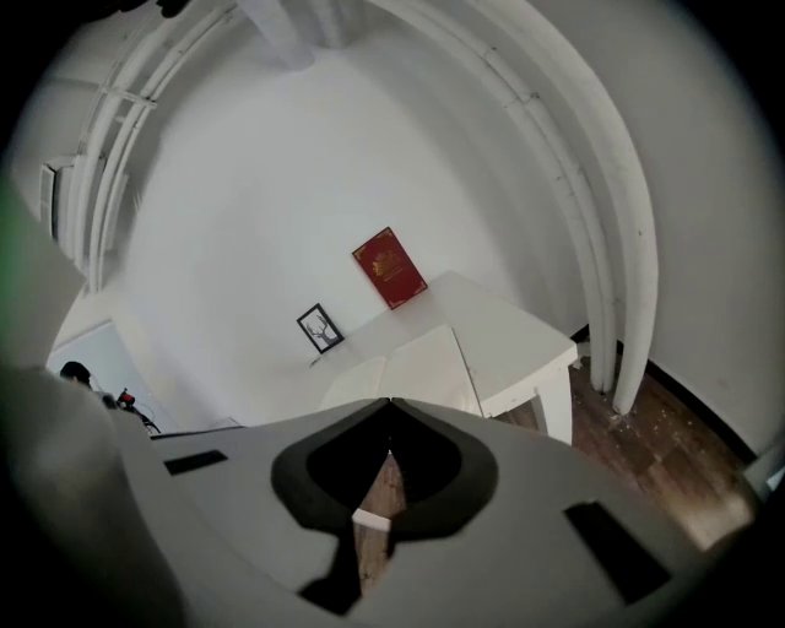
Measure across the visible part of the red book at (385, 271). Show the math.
Actual size ~ 16.1 cm
Opposite edges: (372, 280), (407, 257)
Apparent size = sqrt((407 - 372)**2 + (280 - 257)**2) = 42 px
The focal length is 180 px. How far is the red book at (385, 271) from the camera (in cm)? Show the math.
Distance from the camera = focal length * actual size / apparent size = 180 * 16.1 / 42 = 69.0 cm
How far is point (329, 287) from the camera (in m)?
0.755
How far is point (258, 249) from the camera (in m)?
0.708
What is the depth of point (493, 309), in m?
0.309
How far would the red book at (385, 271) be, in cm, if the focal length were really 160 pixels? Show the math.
Distance from the camera = focal length * actual size / apparent size = 160 * 16.1 / 42 = 61.3 cm
